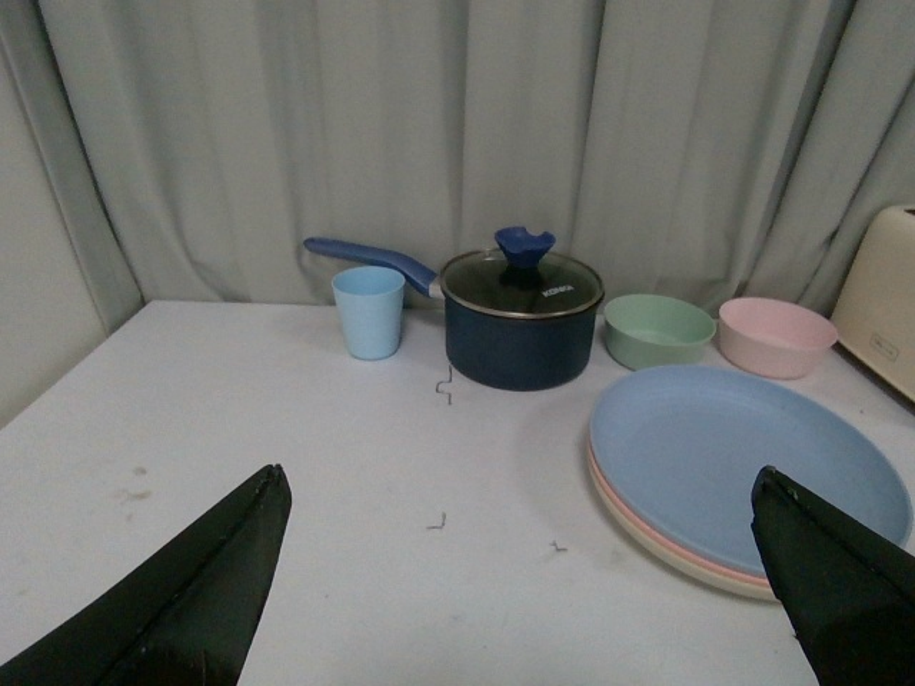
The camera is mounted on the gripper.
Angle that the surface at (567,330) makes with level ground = 83°
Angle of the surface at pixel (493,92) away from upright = 6°
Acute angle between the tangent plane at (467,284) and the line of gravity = 85°
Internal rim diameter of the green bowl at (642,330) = 11.2 cm
